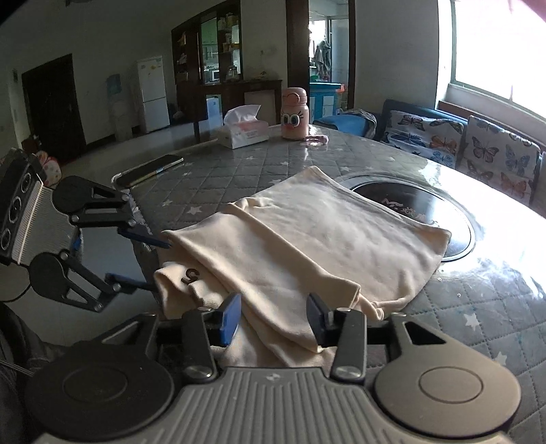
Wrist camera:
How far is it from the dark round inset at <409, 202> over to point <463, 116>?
~203.9 centimeters
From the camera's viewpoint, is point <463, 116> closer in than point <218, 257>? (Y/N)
N
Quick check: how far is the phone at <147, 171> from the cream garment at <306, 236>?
~42.5 centimeters
